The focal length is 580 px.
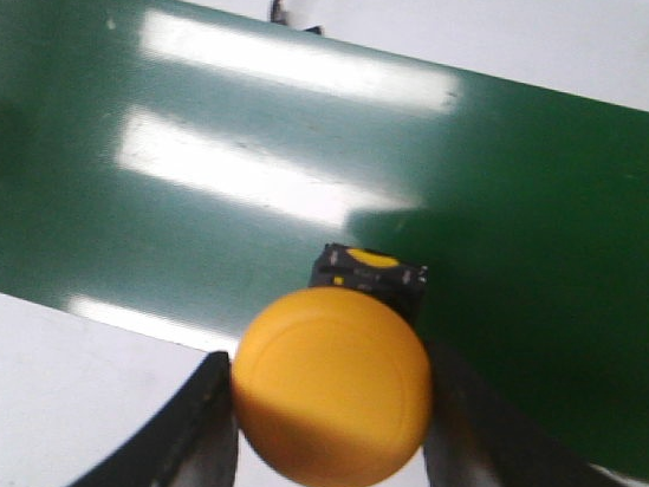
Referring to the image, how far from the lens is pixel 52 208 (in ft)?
0.880

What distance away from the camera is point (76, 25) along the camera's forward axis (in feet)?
0.864

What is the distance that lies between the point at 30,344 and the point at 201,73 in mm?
201

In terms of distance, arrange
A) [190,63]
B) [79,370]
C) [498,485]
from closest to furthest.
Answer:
[498,485]
[190,63]
[79,370]

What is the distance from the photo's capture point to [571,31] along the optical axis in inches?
12.02

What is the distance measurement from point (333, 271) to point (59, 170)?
191 mm

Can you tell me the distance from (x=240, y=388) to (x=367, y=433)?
0.078 feet

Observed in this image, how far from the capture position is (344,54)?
0.249 m

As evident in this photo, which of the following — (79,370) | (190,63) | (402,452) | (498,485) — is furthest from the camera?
(79,370)

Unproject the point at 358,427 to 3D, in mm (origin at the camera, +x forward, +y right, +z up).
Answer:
(102, 6, -32)

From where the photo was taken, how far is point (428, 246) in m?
0.248

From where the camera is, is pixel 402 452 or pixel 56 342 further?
pixel 56 342

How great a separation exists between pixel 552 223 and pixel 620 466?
0.340 ft

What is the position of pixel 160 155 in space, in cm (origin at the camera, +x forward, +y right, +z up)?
(26.2, -7.4, 4.0)

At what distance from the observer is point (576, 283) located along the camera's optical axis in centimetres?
24.1

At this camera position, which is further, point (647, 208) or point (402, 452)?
point (647, 208)

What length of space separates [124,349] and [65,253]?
92mm

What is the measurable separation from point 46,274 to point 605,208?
0.811ft

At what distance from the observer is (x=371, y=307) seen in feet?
0.354

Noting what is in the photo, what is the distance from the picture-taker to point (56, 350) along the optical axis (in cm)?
34.5

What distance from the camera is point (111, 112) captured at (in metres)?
0.263

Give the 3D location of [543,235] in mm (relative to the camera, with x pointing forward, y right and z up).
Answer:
(242, 91, 3)

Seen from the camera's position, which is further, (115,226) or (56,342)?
(56,342)
